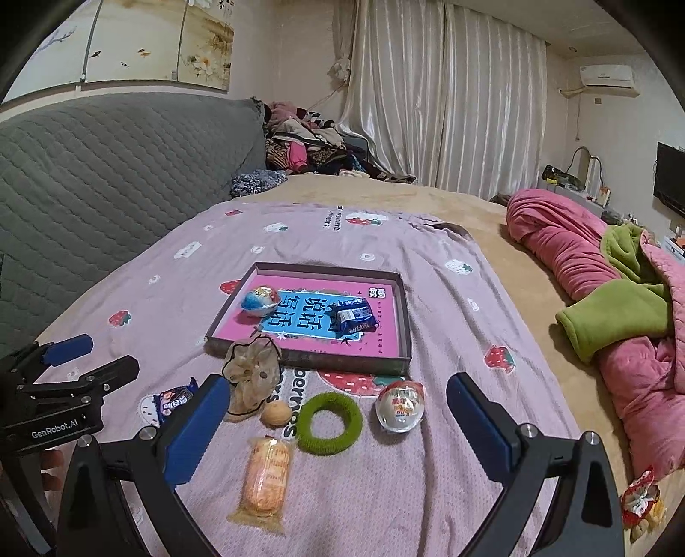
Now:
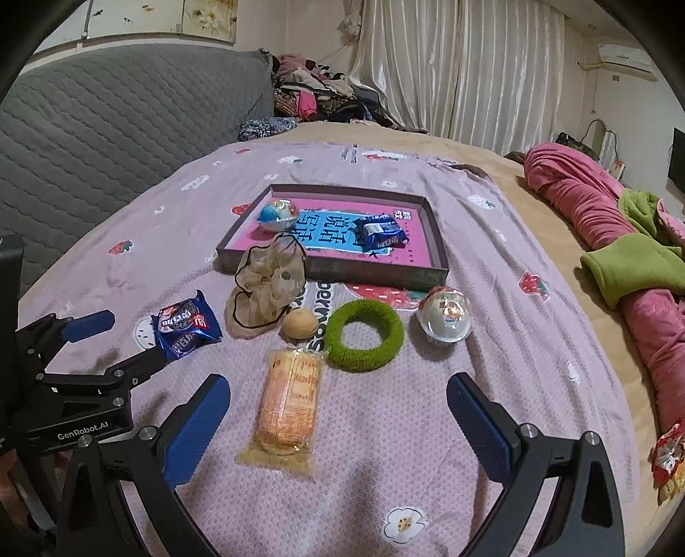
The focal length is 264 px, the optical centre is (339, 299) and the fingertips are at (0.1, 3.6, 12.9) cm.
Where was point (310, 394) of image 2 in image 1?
[281, 475]
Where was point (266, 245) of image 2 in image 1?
[247, 343]
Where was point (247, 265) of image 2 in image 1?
[232, 359]
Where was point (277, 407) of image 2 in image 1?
[256, 484]
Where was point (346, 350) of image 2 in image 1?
[312, 439]
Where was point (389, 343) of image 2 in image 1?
[348, 434]
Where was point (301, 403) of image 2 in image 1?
[275, 482]
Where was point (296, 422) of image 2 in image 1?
[271, 496]
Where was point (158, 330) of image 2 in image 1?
[160, 411]
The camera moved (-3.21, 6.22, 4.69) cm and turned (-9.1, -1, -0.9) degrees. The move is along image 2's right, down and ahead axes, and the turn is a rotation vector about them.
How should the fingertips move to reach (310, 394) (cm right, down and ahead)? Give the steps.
Same point in image 1: (281, 475)
Lens distortion: too large to triangulate
Depth by eye: about 18.2 cm
Right of the camera: about -2.2 cm
Down from the camera: about 6.9 cm
From the fingertips = (right, down, depth) - fingertips = (-2.2, 6.9, 18.2) - (0.1, 3.6, 12.9) = (-2.3, 3.3, 5.3) cm
Between the fingers? no
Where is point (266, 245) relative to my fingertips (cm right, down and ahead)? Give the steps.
Same point in image 1: (247, 343)
Lens distortion: too large to triangulate
Depth by eye: about 27.5 cm
Right of the camera: about -8.0 cm
Down from the camera: about -5.9 cm
From the fingertips = (right, down, depth) - fingertips = (-8.0, -5.9, 27.5) - (0.1, 3.6, 12.9) = (-8.1, -9.5, 14.6) cm
Between the fingers? no
